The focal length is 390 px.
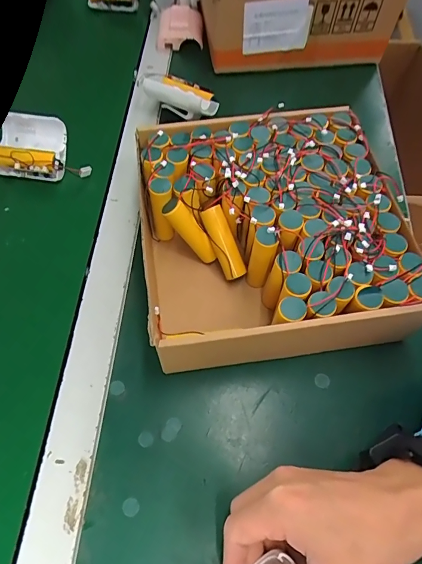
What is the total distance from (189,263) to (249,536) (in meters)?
0.250

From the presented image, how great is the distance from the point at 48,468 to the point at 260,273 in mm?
250

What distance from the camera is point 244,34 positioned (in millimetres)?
515

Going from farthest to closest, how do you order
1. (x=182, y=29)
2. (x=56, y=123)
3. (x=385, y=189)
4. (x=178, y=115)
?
(x=182, y=29)
(x=178, y=115)
(x=56, y=123)
(x=385, y=189)

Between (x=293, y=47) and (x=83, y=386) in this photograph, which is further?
(x=293, y=47)

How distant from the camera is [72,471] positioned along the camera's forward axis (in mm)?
300

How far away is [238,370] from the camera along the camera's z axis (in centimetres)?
34.9

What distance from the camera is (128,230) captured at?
0.417 metres

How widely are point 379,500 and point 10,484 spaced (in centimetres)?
32.3

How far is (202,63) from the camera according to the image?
583 mm

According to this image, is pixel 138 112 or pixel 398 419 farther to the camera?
pixel 138 112

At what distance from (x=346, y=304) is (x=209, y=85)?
0.430 meters

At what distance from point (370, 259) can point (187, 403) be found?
7.69 inches

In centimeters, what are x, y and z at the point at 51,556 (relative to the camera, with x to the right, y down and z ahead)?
(-11.8, 20.2, 27.1)

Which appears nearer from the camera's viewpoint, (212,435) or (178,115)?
(212,435)

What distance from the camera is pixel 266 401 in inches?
13.31

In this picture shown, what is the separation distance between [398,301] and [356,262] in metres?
0.044

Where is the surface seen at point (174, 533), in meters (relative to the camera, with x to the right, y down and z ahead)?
(-0.028, 0.193, 0.286)

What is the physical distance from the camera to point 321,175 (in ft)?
1.196

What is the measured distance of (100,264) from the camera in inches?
15.64

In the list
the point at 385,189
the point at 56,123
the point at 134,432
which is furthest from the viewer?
the point at 56,123

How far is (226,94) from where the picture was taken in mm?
611

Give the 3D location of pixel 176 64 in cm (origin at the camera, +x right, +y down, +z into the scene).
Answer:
(-5.2, -32.1, 58.8)
